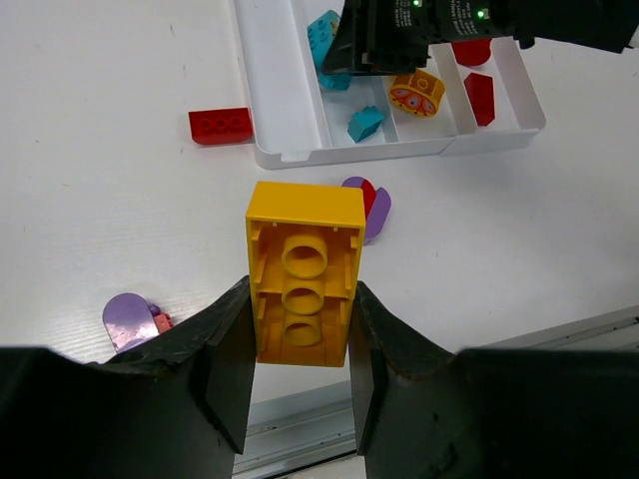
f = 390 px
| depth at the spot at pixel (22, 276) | 36.0 centimetres |
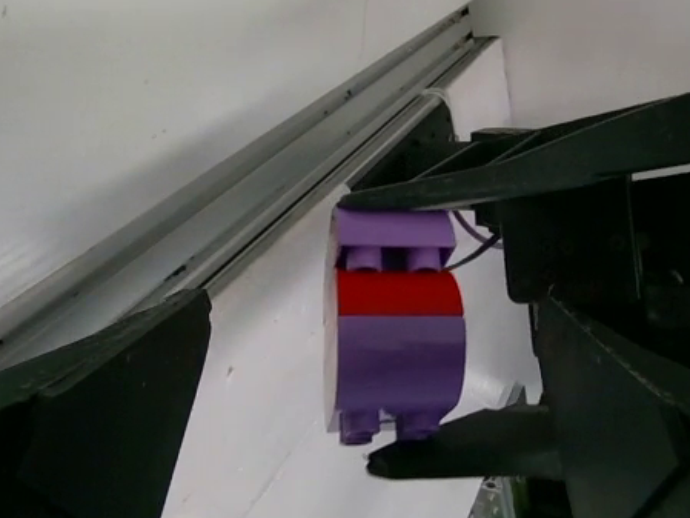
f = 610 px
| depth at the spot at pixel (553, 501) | 449.8 centimetres |
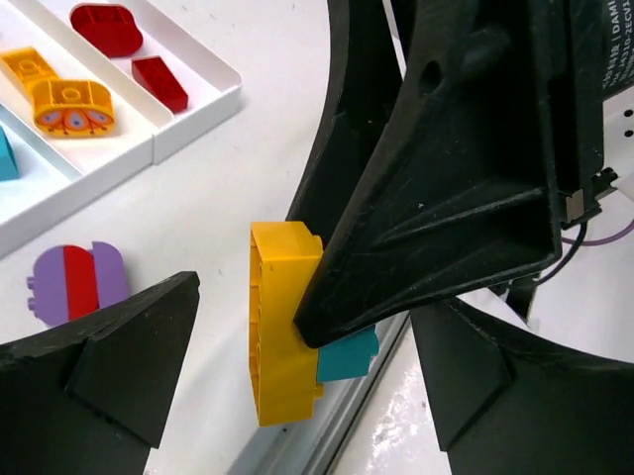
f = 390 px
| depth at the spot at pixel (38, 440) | 6.8 centimetres |
